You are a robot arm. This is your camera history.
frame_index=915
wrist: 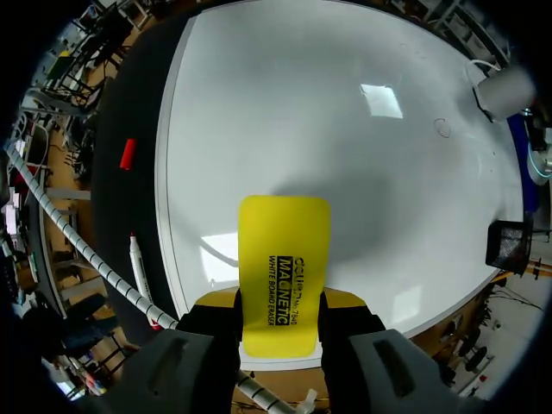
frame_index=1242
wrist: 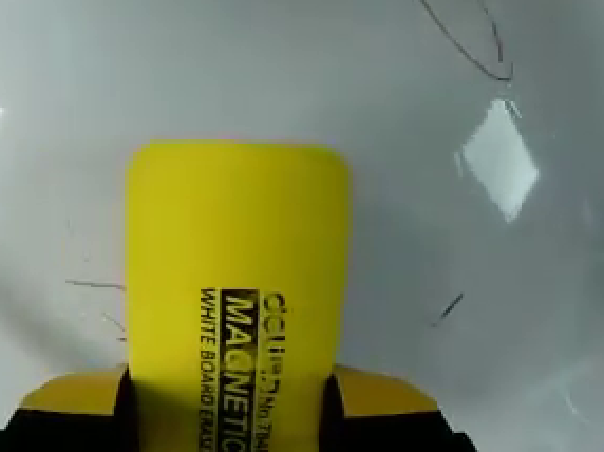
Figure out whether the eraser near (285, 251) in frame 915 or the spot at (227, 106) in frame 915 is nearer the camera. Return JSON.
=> {"estimate": "eraser near (285, 251) in frame 915"}
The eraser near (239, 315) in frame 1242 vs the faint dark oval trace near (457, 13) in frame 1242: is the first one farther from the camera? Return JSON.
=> {"estimate": false}
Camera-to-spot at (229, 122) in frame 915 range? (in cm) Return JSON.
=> {"estimate_cm": 15.6}
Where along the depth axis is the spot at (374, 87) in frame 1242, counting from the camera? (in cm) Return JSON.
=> {"estimate_cm": 14.3}
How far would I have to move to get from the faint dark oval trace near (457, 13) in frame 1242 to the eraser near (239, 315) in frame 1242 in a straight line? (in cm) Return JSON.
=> {"estimate_cm": 13.5}
